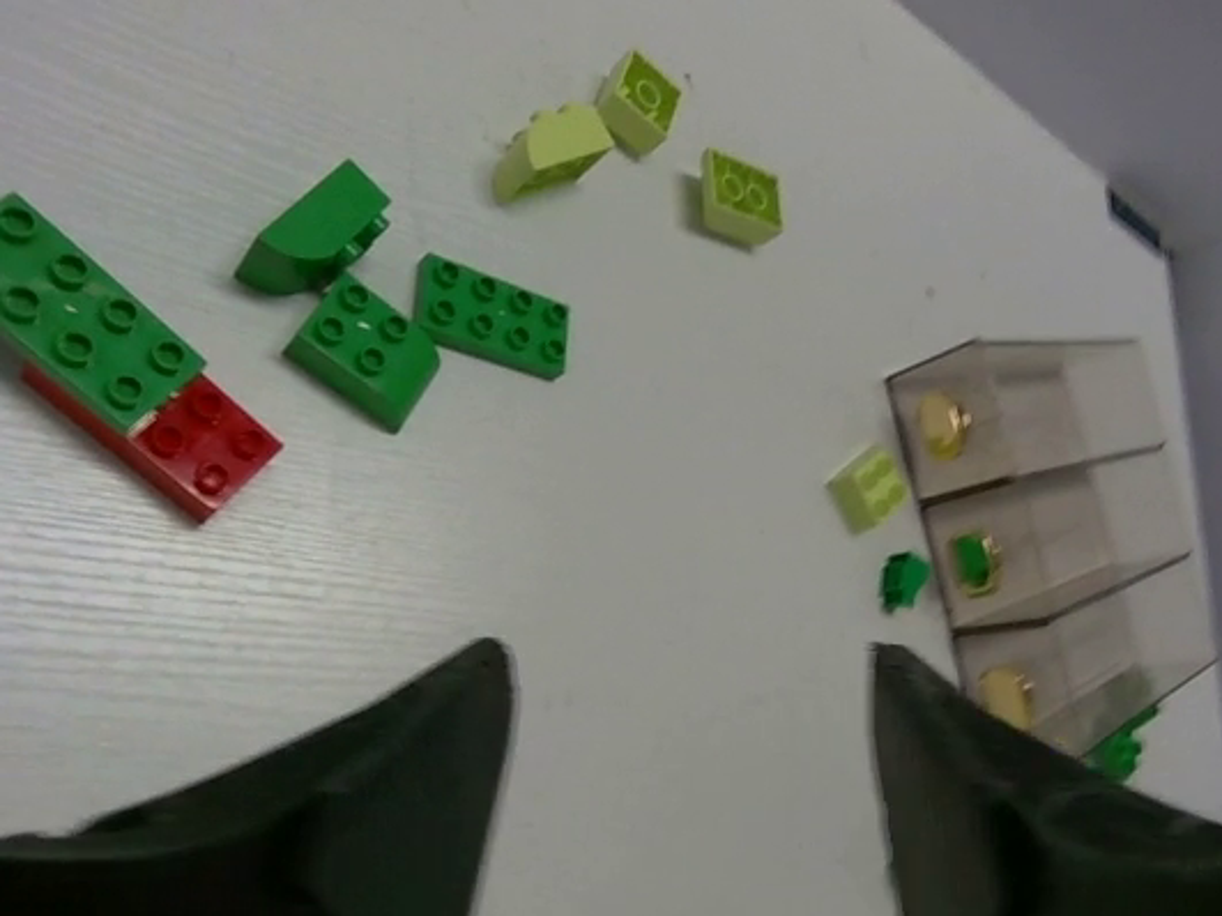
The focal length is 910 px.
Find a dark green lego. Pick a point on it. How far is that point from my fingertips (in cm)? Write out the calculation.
Where the fingertips would meet: pixel (686, 663), depth: about 14.9 cm
Dark green lego: pixel (472, 311), depth: about 35.5 cm
Ahead = object depth - fingertip depth = 35.5 - 14.9 = 20.6 cm
Right of the fingertips: about -9.2 cm
Down from the fingertips: about -11.5 cm
Distance = sqrt(ahead^2 + right^2 + down^2) = sqrt(20.6^2 + (-9.2)^2 + (-11.5)^2) = 25.3 cm
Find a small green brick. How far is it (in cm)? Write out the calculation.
Location: (360, 346)
Edge pixels: (314, 313), (422, 391)
Size in pixels = sqrt((422 - 314)^2 + (391 - 313)^2) = 133 px
Real size: about 4.4 cm
Depth = focal length * real size / size in pixels = 910 * 4.4 / 133 = 30.1 cm
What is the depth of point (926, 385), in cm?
51.5
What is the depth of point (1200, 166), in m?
0.798
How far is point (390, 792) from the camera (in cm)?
9.7
